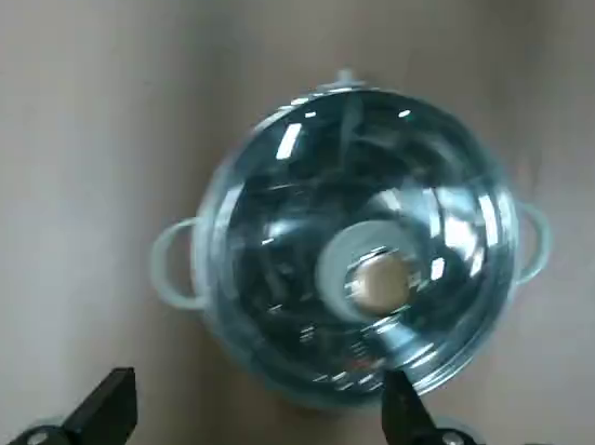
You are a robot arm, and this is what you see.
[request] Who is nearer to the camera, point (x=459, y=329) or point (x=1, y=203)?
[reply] point (x=459, y=329)
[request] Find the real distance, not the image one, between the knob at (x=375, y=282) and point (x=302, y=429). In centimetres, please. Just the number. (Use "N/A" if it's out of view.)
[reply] 30.0
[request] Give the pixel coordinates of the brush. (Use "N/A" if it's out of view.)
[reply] N/A
